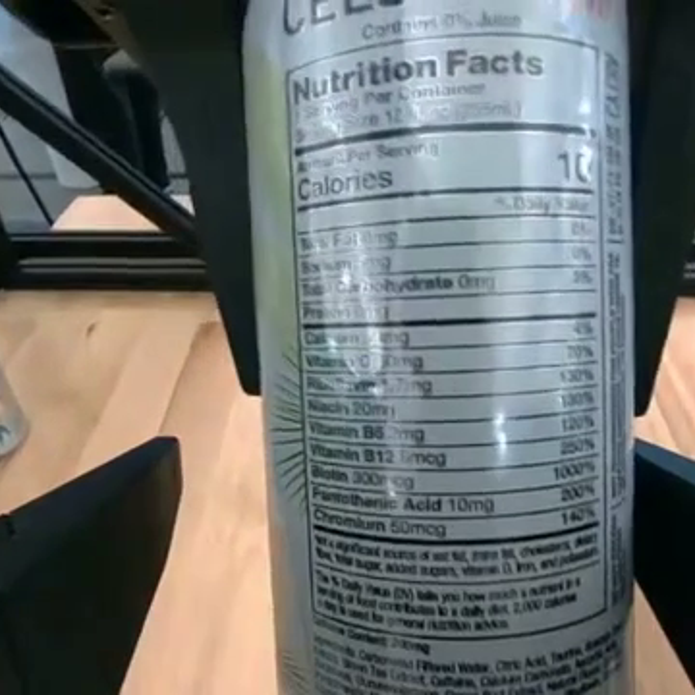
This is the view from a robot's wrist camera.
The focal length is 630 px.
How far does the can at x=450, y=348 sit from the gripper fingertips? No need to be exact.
My estimate: 4 centimeters.
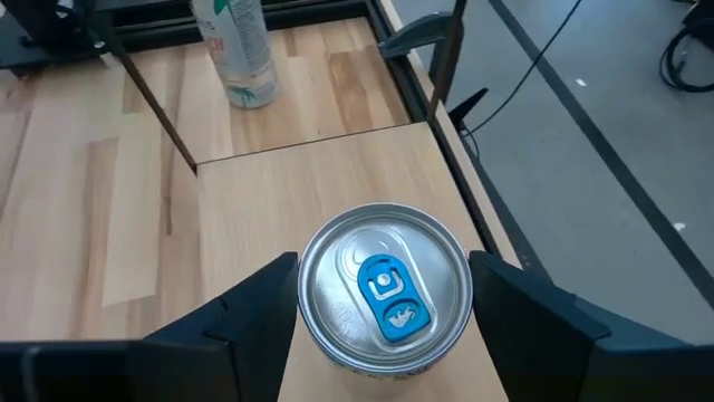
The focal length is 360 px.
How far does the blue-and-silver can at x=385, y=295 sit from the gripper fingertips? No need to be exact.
My estimate: 1 centimeter.
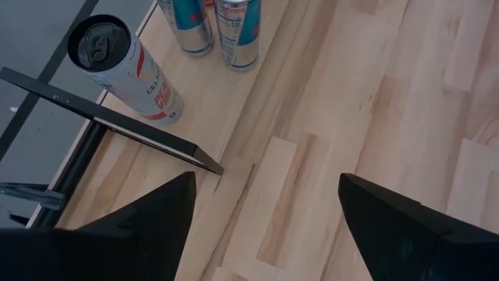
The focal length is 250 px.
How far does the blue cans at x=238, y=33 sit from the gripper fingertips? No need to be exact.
My estimate: 23 centimeters.
